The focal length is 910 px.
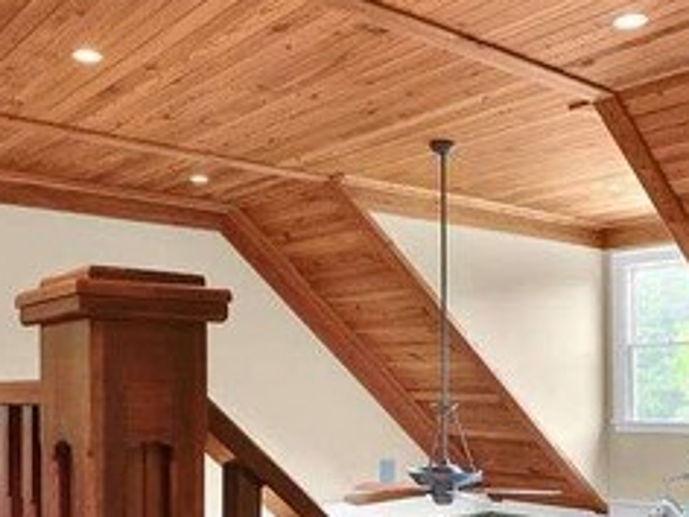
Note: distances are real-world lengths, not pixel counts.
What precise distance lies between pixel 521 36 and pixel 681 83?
0.77m

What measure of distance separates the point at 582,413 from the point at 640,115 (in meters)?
3.40

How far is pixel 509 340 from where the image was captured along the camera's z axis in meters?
6.18

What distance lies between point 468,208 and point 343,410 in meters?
1.93

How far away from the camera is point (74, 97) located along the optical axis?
157 inches

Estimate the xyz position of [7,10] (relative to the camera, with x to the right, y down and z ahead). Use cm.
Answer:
(-109, -78, 312)

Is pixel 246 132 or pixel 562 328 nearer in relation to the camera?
pixel 246 132

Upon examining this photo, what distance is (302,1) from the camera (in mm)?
3042

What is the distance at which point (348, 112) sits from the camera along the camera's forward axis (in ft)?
13.5

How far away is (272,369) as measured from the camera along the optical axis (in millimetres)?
6393

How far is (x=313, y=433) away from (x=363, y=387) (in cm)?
58

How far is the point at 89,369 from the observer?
103 cm

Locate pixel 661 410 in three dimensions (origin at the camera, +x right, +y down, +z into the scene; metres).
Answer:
(2.34, 1.13, 6.60)

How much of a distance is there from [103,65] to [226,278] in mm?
2708

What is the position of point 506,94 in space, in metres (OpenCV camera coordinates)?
(0.66, -0.65, 3.85)

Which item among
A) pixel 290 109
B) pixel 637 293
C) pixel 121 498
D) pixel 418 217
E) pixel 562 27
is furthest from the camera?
pixel 637 293

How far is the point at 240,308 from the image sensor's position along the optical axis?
20.2 ft

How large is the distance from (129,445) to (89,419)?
2.2 inches

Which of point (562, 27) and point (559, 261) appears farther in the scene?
point (559, 261)

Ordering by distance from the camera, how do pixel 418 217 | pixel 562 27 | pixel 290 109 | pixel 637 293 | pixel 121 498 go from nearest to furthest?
pixel 121 498
pixel 562 27
pixel 290 109
pixel 418 217
pixel 637 293

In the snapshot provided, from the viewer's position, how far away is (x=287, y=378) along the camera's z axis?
21.2 ft

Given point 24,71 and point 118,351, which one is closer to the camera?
point 118,351

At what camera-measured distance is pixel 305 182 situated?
5319 millimetres
